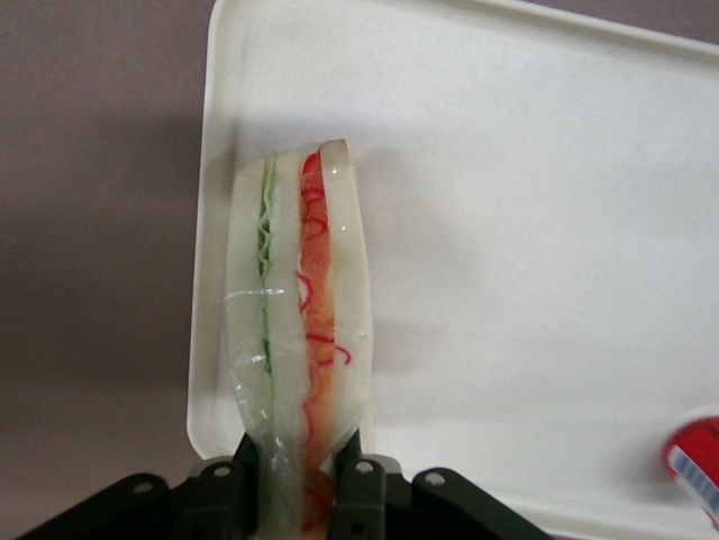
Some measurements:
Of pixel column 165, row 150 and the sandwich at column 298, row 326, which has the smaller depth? sandwich at column 298, row 326
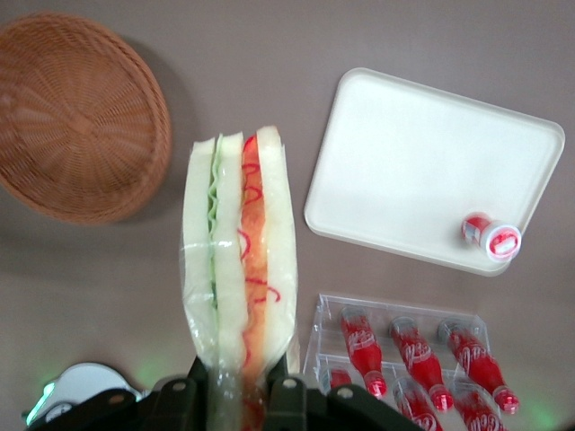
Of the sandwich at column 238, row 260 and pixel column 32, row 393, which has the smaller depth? sandwich at column 238, row 260
